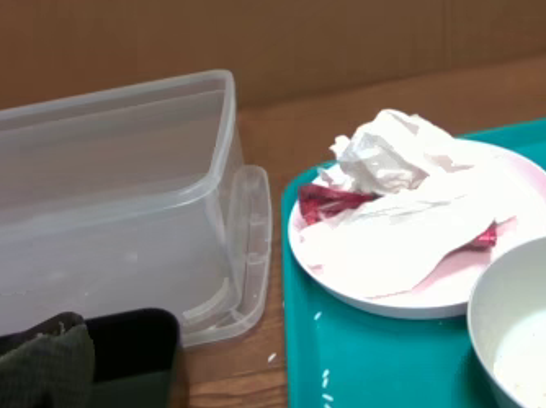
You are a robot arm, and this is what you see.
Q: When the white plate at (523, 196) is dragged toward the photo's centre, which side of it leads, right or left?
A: left
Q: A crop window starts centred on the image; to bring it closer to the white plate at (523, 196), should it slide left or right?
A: right
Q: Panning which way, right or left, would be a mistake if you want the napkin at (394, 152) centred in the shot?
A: left
